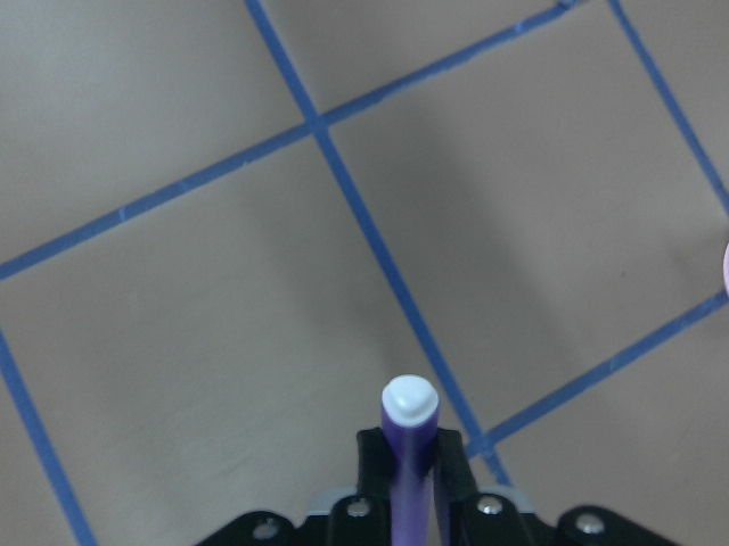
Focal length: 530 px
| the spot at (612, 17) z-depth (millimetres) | 394 |
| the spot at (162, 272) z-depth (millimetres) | 342 |
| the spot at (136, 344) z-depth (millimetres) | 334 |
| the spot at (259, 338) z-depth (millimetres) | 342 |
